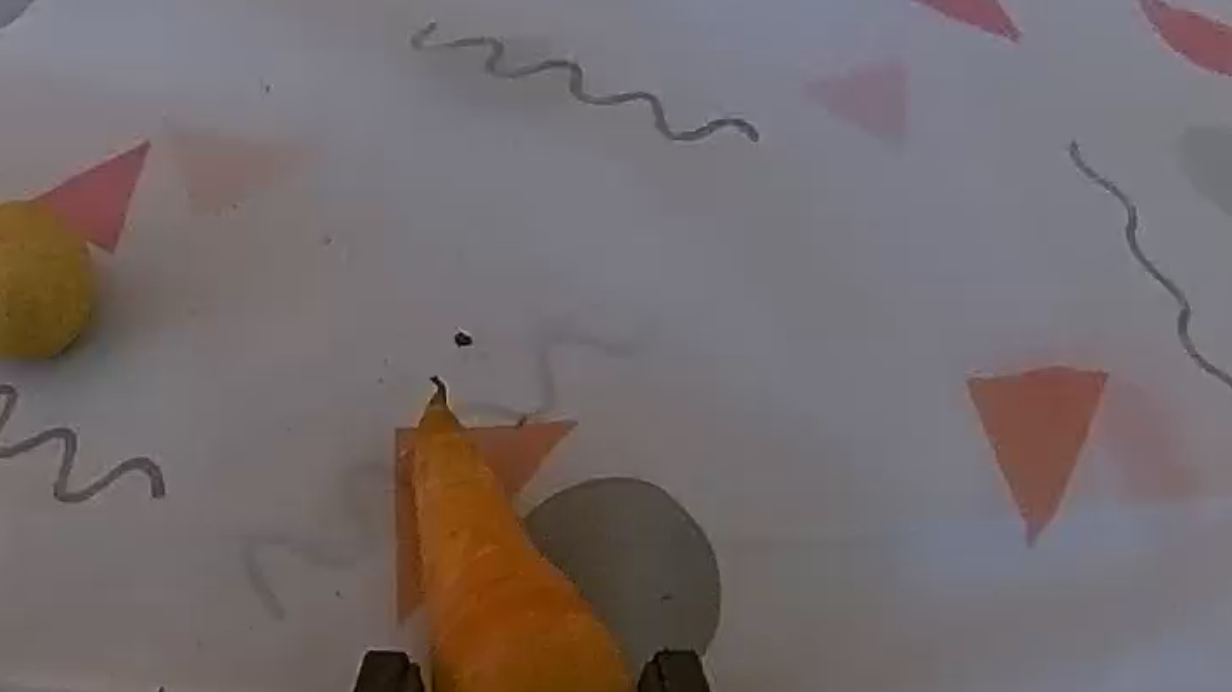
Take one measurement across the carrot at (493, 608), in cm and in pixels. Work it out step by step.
Actual size ~ 1.8 cm
Endpoints: (424, 657), (556, 565)
Size in the image = sqrt((556 - 424)**2 + (657 - 565)**2) = 161 px
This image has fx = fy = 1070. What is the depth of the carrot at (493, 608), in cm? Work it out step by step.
Distance from the camera = focal length * actual size / size in the image = 1070 * 1.8 / 161 = 12.0 cm
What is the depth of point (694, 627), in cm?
12.8
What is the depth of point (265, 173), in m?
0.180
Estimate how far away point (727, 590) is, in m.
0.130
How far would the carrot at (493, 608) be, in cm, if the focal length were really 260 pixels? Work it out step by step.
Distance from the camera = focal length * actual size / size in the image = 260 * 1.8 / 161 = 2.9 cm
